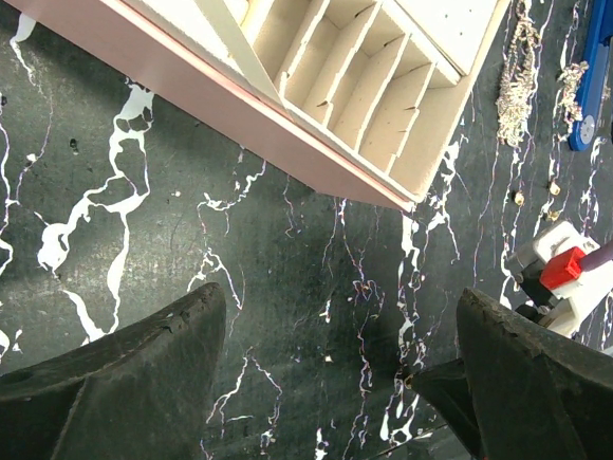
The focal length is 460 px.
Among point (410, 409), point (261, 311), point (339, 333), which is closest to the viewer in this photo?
point (261, 311)

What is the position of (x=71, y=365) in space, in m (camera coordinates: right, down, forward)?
(-0.042, 0.024, 0.085)

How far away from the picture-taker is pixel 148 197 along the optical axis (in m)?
0.225

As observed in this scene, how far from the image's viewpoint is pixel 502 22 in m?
0.343

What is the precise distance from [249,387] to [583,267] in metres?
0.196

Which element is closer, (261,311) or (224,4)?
(224,4)

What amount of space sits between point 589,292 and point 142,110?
0.230 metres

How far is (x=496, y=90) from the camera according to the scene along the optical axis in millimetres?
355

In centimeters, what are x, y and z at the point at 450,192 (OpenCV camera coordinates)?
(11.2, -2.9, 34.7)

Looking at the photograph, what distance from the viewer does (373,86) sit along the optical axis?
0.196 m

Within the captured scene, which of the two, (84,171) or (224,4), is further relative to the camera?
(84,171)

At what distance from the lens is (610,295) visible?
1.877ft

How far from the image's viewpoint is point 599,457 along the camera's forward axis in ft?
0.201

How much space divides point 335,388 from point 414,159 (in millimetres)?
183

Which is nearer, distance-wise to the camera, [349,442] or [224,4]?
[224,4]

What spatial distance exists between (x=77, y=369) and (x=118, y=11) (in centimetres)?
10.2

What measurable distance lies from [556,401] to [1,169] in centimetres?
20.8

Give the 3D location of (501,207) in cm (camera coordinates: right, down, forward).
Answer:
(17.2, -2.0, 38.9)

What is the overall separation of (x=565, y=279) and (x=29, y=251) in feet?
0.771

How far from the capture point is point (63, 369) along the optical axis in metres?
0.082

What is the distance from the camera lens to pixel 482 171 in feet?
1.196

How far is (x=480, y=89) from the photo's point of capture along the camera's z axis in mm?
344

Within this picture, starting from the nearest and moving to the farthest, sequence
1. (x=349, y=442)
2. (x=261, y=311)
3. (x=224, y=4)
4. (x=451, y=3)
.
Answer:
(x=224, y=4), (x=451, y=3), (x=261, y=311), (x=349, y=442)
